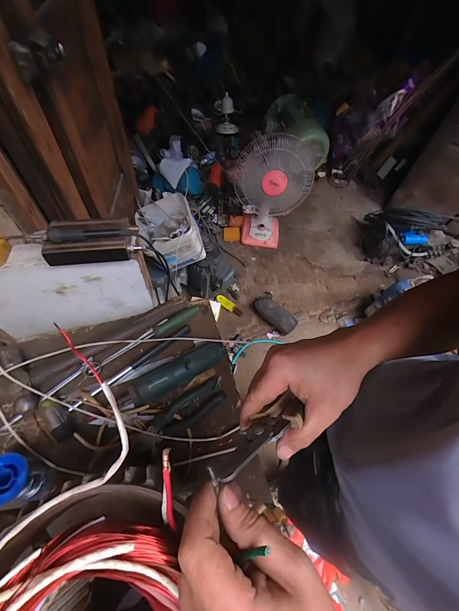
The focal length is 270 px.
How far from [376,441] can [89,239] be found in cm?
52.7

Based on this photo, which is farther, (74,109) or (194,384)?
(74,109)

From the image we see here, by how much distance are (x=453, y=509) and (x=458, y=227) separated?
190.6cm

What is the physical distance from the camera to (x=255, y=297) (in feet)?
5.094

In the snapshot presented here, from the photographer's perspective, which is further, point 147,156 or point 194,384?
point 147,156

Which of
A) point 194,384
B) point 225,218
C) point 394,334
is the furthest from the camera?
point 225,218

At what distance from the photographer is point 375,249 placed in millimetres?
1606

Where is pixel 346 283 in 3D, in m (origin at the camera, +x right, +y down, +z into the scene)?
(0.696, -0.131, 1.623)

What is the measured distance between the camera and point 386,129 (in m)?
1.647

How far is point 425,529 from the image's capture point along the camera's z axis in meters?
0.203

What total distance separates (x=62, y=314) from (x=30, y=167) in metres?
0.431

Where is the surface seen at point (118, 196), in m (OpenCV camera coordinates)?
(-0.480, -0.471, 1.184)

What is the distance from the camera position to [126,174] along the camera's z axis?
51.67 inches

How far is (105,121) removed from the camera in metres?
1.089

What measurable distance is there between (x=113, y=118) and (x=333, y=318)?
1.453 meters

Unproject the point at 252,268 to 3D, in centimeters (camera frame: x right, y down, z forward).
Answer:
(14.1, -22.4, 165.9)

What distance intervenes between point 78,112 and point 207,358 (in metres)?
0.860

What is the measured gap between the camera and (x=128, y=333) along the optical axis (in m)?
0.536

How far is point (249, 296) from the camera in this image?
155.1 cm

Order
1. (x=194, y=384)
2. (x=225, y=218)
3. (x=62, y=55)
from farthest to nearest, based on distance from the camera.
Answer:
(x=225, y=218), (x=62, y=55), (x=194, y=384)

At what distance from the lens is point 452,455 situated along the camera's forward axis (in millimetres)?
194

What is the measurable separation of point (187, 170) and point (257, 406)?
1688 millimetres

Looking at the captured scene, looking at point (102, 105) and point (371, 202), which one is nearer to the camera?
point (102, 105)
